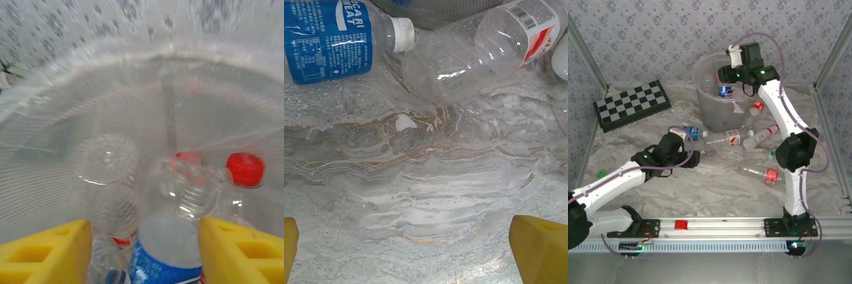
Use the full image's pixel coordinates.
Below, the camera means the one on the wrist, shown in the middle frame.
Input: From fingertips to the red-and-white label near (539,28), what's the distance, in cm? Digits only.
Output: 23.3
